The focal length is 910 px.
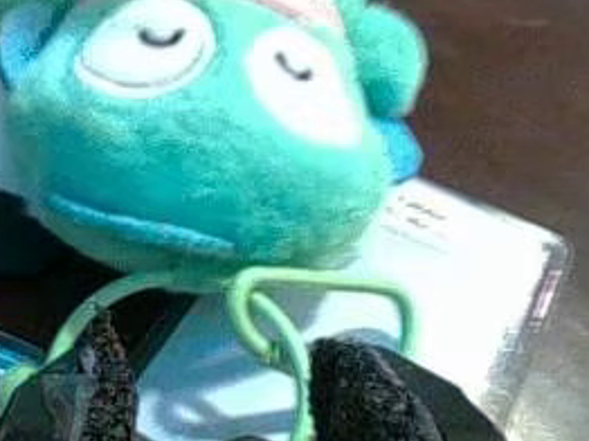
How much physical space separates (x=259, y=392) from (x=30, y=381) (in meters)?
0.075

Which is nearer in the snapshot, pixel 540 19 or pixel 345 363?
pixel 345 363

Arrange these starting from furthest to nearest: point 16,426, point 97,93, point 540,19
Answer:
point 540,19
point 97,93
point 16,426

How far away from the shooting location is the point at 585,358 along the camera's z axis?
18.4 cm

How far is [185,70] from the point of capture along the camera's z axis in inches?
5.71

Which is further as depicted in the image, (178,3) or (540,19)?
(540,19)

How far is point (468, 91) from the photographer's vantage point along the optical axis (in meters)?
0.224

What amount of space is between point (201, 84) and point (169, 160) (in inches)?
0.53

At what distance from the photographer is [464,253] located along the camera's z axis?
0.193 m

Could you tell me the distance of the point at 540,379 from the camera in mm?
179

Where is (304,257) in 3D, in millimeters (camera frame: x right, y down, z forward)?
(1, 6, 152)

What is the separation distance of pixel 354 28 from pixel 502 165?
0.052m

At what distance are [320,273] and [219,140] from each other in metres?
0.030

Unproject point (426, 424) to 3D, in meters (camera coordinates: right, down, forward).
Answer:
(0.012, 0.019, 0.089)

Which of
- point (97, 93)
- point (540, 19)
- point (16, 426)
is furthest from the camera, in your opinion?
point (540, 19)

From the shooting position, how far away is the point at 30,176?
0.477 feet

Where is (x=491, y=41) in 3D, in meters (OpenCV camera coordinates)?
(0.047, -0.043, 0.236)

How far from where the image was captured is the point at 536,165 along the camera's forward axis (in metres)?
0.212

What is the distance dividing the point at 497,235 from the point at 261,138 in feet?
0.240

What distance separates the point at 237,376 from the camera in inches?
6.48

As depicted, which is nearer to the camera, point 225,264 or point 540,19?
point 225,264

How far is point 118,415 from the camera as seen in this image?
0.309 feet

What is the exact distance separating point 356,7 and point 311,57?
0.031 metres
